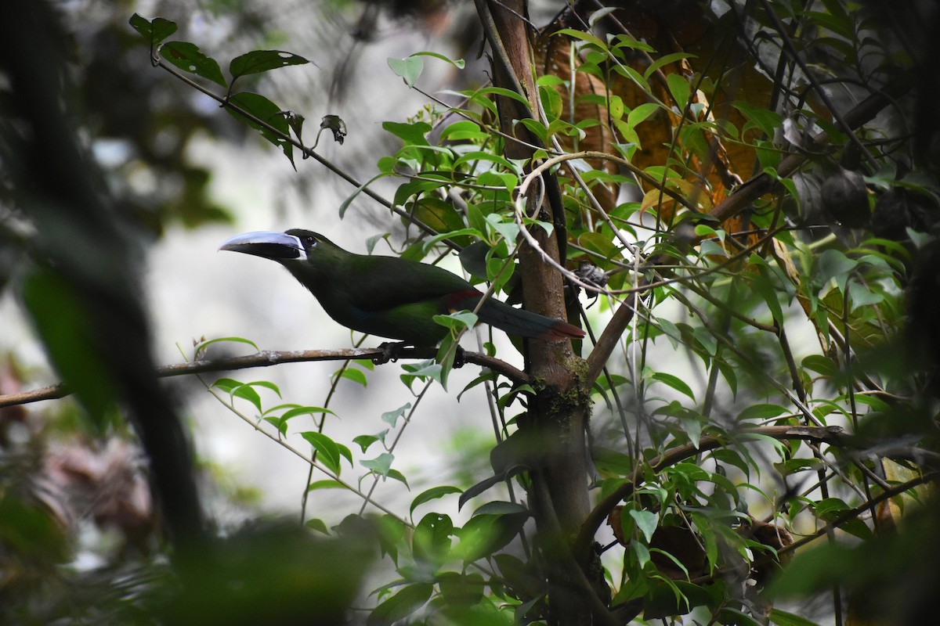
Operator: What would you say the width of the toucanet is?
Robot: about 79 millimetres
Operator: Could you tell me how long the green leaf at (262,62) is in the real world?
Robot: about 58 millimetres
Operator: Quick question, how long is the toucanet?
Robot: about 371 millimetres
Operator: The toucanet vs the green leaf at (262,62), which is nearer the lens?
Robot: the green leaf
